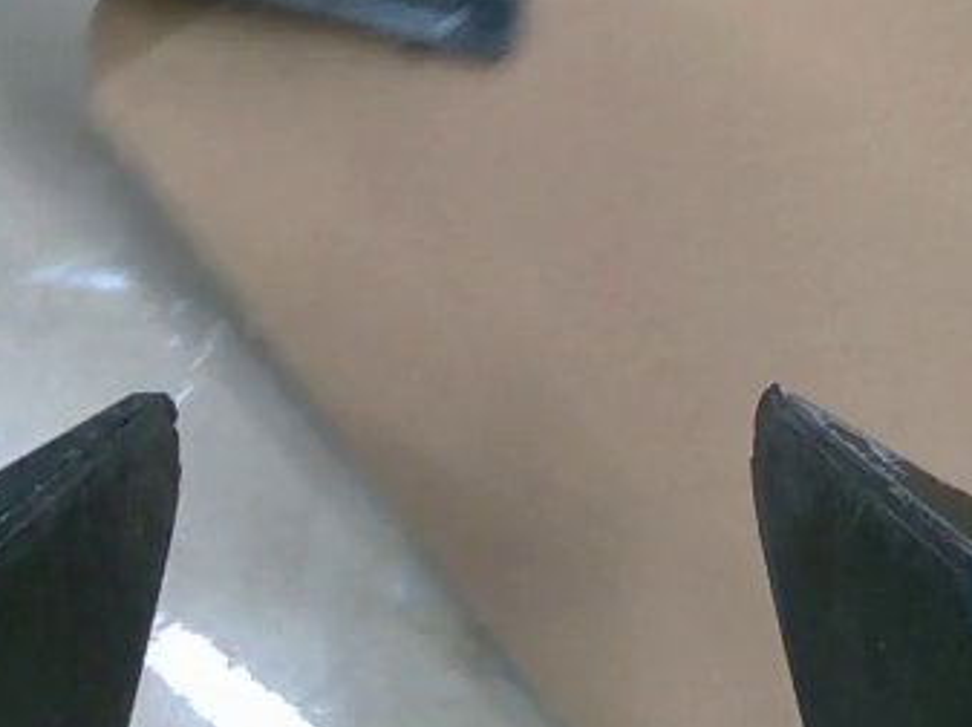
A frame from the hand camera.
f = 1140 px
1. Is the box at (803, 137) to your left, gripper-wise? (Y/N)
N.
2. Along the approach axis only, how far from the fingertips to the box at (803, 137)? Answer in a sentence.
To be level with the box at (803, 137), the gripper must still advance 7.1 centimetres.
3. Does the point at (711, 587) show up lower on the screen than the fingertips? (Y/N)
Y.
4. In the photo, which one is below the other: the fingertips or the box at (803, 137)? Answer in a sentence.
The fingertips appear below the box at (803, 137) in the photo.
